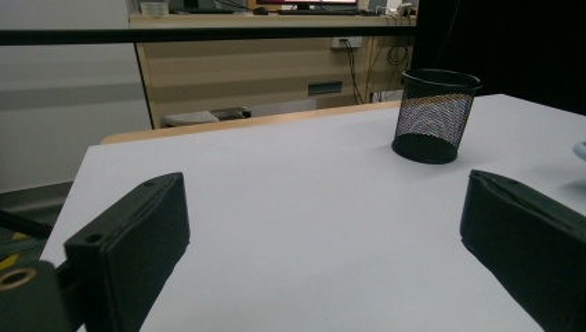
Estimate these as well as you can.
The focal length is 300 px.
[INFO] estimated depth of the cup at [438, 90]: 32.7 cm.
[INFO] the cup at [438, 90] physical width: 7.6 cm.
